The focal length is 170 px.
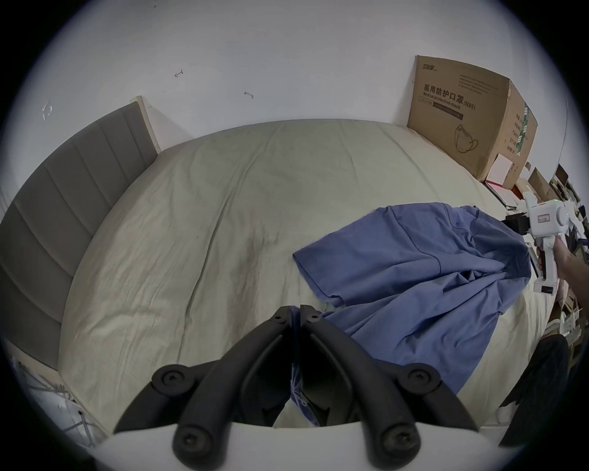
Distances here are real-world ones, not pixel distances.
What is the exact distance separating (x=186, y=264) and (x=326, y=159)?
1.357 ft

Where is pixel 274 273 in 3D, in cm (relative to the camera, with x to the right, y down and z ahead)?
(-2.8, 5.1, 23.5)

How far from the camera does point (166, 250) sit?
0.270 meters

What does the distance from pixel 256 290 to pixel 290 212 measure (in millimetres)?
152

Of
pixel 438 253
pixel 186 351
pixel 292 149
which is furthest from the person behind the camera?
pixel 292 149

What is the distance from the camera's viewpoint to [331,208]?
1.023 feet

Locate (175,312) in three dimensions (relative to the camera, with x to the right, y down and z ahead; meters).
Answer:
(-0.171, 0.110, 0.196)

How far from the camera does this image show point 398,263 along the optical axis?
223mm

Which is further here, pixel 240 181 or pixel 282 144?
pixel 282 144

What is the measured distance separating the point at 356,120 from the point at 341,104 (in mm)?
117

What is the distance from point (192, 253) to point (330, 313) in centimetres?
23.4

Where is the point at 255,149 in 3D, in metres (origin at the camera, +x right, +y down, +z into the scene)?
(-0.130, -0.284, 0.518)

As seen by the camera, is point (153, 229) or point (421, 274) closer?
point (421, 274)

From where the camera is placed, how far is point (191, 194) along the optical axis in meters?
0.378

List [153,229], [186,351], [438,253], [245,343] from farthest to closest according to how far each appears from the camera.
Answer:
[153,229] > [438,253] > [186,351] > [245,343]

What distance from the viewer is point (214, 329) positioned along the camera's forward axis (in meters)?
0.185

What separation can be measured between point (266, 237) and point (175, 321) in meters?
0.190

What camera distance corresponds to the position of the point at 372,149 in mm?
494

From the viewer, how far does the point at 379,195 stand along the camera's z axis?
13.11 inches

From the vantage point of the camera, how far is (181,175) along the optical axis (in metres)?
0.457

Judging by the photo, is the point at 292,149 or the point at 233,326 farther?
the point at 292,149

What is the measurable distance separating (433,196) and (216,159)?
633 millimetres

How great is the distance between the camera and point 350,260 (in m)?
0.233
